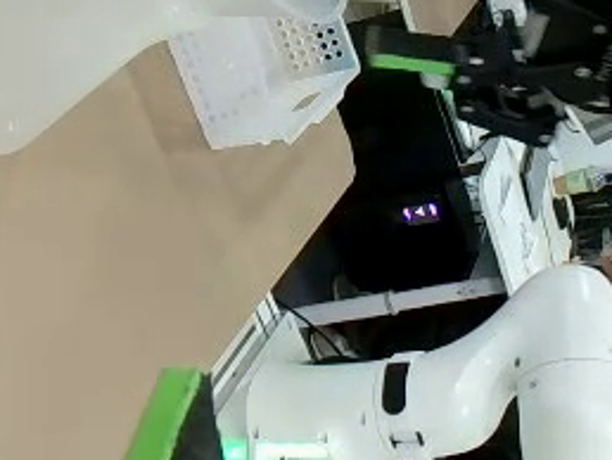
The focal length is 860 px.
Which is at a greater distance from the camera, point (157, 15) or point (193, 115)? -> Point (193, 115)
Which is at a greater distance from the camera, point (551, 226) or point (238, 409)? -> Point (551, 226)
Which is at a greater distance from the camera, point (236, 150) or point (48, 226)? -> Point (236, 150)
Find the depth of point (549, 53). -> 38.2 centimeters
